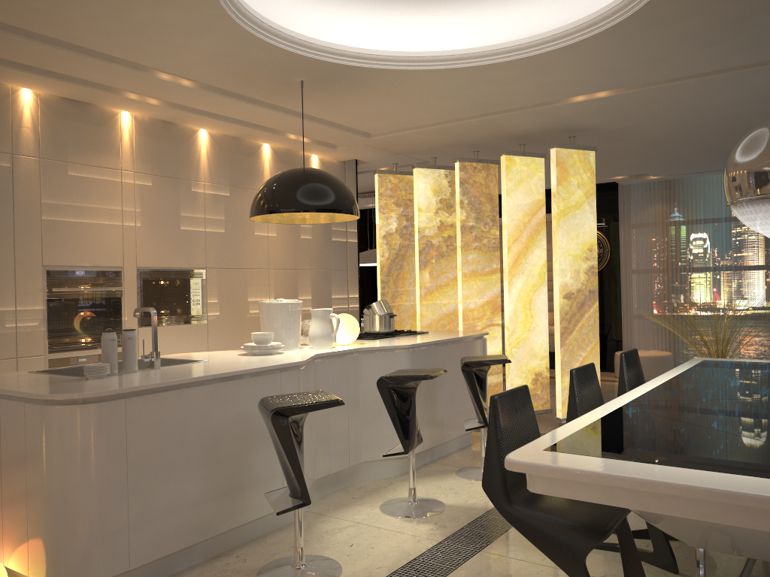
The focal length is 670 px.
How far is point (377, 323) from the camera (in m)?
5.30
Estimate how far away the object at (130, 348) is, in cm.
321.8
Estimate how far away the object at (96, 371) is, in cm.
304.3
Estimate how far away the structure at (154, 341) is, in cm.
336.0
